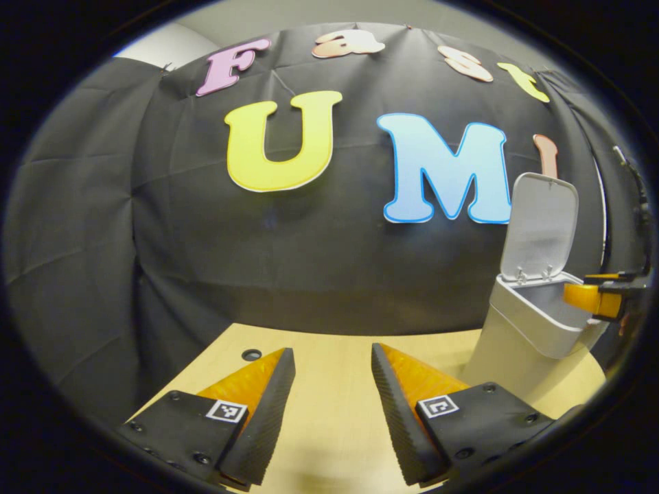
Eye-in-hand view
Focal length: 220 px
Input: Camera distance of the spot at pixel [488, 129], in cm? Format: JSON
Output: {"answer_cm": 41.0}
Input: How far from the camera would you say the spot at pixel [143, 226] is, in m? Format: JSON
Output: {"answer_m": 0.654}
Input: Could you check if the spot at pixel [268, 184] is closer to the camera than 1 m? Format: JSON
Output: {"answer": true}
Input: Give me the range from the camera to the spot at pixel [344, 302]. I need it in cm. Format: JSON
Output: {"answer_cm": 56.9}
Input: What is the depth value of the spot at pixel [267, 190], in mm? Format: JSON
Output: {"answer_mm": 540}
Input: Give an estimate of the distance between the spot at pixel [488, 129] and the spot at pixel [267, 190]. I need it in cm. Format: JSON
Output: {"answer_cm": 66.1}
